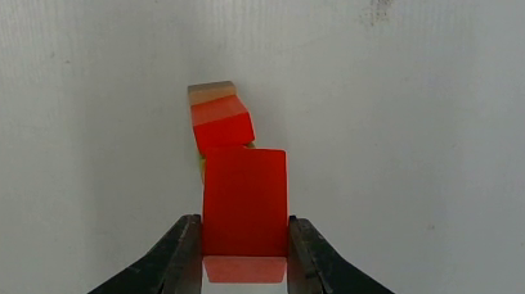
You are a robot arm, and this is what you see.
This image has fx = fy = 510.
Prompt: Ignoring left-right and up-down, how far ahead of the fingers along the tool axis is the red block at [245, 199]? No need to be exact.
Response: 6mm.

